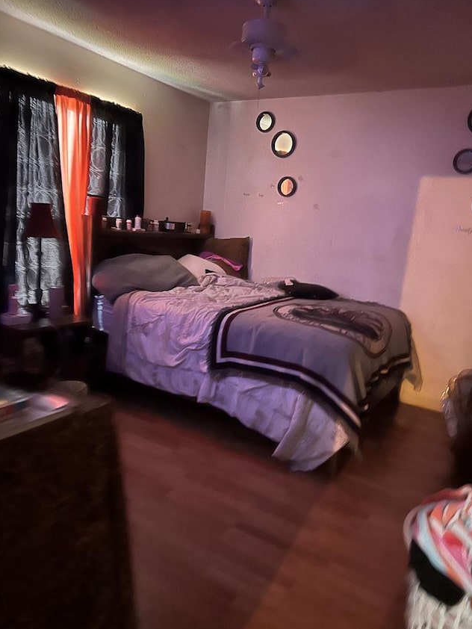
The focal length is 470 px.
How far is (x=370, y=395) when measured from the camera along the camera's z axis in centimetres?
274

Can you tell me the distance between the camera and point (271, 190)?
420 cm

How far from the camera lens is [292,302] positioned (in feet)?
11.1

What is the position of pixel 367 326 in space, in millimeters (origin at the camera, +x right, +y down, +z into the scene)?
(794, 70, 2862)

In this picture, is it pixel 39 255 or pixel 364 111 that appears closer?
pixel 39 255

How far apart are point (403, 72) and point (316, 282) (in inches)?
66.1

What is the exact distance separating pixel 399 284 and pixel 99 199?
92.2 inches

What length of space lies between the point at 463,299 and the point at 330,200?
51.2 inches

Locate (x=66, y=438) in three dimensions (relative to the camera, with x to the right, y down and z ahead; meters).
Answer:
(-0.32, 0.23, 0.88)

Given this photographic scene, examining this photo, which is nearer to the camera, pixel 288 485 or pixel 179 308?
pixel 288 485

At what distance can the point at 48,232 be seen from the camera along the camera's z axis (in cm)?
278

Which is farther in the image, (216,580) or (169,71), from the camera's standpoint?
(169,71)

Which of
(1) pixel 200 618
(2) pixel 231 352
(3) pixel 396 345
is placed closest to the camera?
(1) pixel 200 618

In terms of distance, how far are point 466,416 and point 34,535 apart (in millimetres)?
2201

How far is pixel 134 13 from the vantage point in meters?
2.57

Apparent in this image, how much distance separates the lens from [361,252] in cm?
384

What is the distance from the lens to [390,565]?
73.6 inches

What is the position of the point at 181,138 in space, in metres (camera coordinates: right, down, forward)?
(-0.49, -1.57, 4.22)

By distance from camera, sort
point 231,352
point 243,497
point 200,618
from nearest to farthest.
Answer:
point 200,618
point 243,497
point 231,352

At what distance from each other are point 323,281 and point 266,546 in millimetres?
2525

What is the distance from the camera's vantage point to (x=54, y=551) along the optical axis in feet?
2.90

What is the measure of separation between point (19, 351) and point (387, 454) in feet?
7.32

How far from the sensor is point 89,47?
325 centimetres
